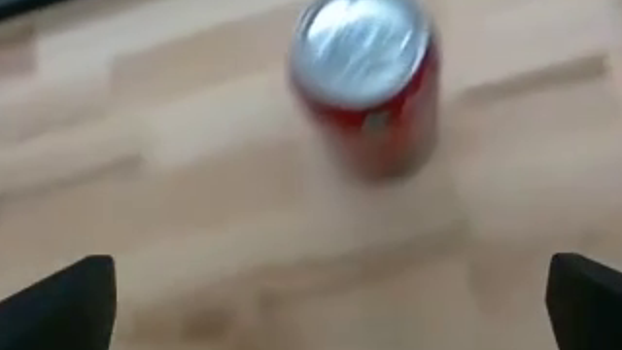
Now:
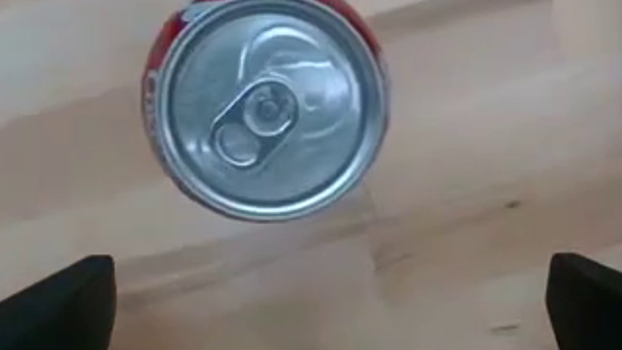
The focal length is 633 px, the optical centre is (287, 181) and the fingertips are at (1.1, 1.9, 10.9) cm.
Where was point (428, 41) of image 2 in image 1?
[512, 105]
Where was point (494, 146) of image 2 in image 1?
[575, 186]
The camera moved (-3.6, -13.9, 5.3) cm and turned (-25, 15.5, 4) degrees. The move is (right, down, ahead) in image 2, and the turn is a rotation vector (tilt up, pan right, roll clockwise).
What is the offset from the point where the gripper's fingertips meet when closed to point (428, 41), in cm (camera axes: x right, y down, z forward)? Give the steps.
In image 1: (512, 105)
Lens distortion: small
Corrected for the turn = (512, 105) rotated by (25, -15.5, -4) degrees = (334, -210)
Parallax in y = -210 − 41 = -251 px
Pixels from centre = -210 − 181 = -391 px
Depth = (focal length × move down − pixels from centre × move ahead) / parallax = (633 × (-13.9) − (-391) × 5.3) / (-251) = (-8798.7 − (-2072.3)) / (-251) = -6726.4 / (-251) = 26.8 cm
Right of the camera = (x − centre x) × depth / focal length = (428 − 287) × 26.8 / 633 = 6.0 cm
Down from the camera = (y − centre y) × depth / focal length = (41 − 181) × 26.8 / 633 = -5.9 cm
From the fingertips = (right, down, depth) − fingertips = (6.0, -5.9, 26.8) − (1.1, 1.9, 10.9) = (4.9, -7.8, 15.9) cm
Would the fingertips close on that exact spot? no
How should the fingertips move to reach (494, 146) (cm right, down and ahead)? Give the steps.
In image 1: (575, 186)
Lens distortion: small
Corrected for the turn = (575, 186) rotated by (25, -15.5, -4) degrees = (392, -113)
Parallax in y = -113 − 146 = -259 px
Pixels from centre = -113 − 181 = -294 px
Depth = (focal length × move down − pixels from centre × move ahead) / parallax = (633 × (-13.9) − (-294) × 5.3) / (-259) = (-8798.7 − (-1558.2)) / (-259) = -7240.5 / (-259) = 28.0 cm
Right of the camera = (x − centre x) × depth / focal length = (494 − 287) × 28.0 / 633 = 9.2 cm
Down from the camera = (y − centre y) × depth / focal length = (146 − 181) × 28.0 / 633 = -1.5 cm
From the fingertips = (right, down, depth) − fingertips = (9.2, -1.5, 28.0) − (1.1, 1.9, 10.9) = (8.1, -3.4, 17.1) cm
Would the fingertips close on that exact spot? no
